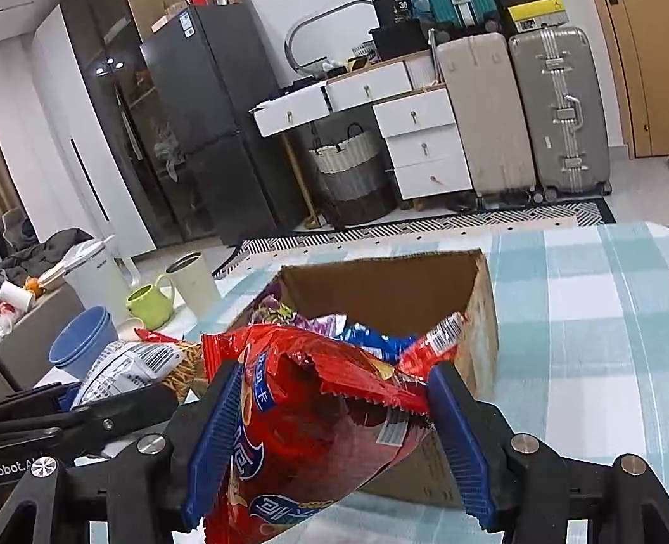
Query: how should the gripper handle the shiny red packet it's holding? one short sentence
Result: Hold it with a light, steady grip so the packet doesn't burst and its contents don't get crushed.
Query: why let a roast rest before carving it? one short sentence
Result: Resting helps the meat hold on to its juices, so less runs out when you cut it.
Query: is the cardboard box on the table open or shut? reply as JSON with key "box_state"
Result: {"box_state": "open"}
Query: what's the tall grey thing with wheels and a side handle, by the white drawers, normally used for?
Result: Packing belongings for travel
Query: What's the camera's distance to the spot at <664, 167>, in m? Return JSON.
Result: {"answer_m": 1.5}
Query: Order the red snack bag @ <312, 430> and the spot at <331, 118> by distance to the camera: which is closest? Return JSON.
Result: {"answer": "red snack bag @ <312, 430>"}
